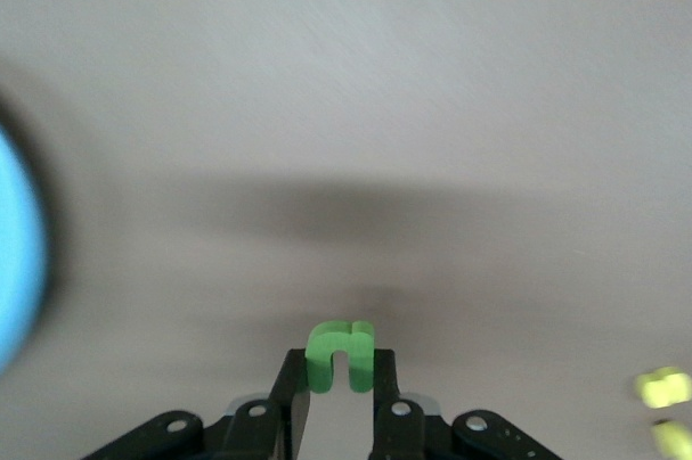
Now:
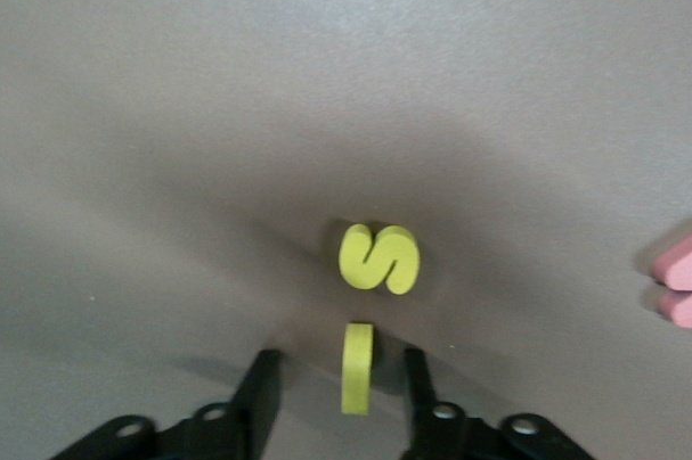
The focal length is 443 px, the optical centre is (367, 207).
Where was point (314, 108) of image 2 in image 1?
[608, 332]
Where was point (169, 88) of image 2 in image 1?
[536, 352]
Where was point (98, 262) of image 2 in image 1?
hidden
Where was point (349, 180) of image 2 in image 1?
[635, 356]
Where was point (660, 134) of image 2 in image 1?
out of view
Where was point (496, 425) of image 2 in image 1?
on the gripper
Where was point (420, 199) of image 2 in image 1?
[673, 350]
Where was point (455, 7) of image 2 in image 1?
[660, 262]
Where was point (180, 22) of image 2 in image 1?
[535, 322]
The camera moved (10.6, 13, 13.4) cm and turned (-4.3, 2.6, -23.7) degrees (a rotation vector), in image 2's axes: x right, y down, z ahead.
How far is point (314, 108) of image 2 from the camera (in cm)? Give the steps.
Same point in image 1: (608, 332)
Lens distortion: small
Without the rotation = (608, 332) rotated by (4.3, -2.6, 23.7) degrees = (517, 373)
Disparity in y = 373 - 108 = 265 px
Pixels from centre = 373 - 207 = 166 px
Depth = (focal length * move down - pixels from centre * move ahead) / disparity = (443 * 13 - 166 * 13.4) / 265 = (5759 - 2224.4) / 265 = 3534.6 / 265 = 13.3 cm
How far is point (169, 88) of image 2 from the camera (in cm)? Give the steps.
Same point in image 1: (536, 352)
Lens distortion: small
Without the rotation = (536, 352) rotated by (4.3, -2.6, 23.7) degrees = (447, 364)
Disparity in x = 447 - 169 = 278 px
Pixels from centre = 447 - 367 = 80 px
Depth = (focal length * move right - pixels from centre * move ahead) / disparity = (443 * 10.6 - 80 * 13.4) / 278 = (4695.8 - 1072) / 278 = 3623.8 / 278 = 13.0 cm
